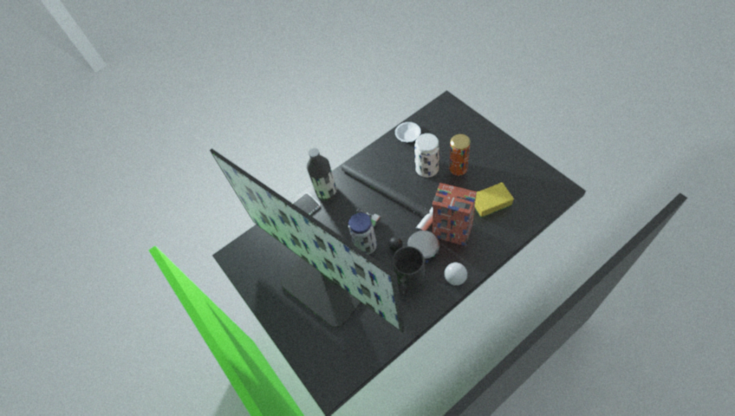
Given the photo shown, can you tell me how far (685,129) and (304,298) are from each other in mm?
2002

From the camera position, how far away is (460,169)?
4.662 feet

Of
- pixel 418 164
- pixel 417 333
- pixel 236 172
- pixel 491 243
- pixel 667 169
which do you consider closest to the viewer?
pixel 236 172

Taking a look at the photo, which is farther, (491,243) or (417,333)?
(491,243)

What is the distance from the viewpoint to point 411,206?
1386mm

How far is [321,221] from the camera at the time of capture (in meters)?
1.419

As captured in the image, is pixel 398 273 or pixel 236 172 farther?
pixel 398 273

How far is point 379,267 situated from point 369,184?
58.9 cm

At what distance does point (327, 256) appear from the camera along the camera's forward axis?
1077 mm

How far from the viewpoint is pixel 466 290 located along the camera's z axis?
1.257 meters

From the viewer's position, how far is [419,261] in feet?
4.225

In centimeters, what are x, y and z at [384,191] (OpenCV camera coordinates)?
(5.0, -5.0, 142.4)

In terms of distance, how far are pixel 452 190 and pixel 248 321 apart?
3.793ft

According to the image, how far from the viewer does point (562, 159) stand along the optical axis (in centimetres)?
224.0

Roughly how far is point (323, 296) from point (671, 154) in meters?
1.807

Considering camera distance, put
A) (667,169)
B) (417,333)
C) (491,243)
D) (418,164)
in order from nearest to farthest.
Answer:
(417,333) < (491,243) < (418,164) < (667,169)

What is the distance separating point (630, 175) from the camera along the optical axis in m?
2.154

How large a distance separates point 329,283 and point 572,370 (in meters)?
1.029

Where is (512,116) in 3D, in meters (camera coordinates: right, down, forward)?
(0.722, -0.455, 2.408)

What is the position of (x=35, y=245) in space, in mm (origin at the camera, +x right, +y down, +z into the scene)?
(-1581, 180, 2309)

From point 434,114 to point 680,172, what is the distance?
1.289 metres

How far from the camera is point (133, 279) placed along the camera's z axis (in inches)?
84.70
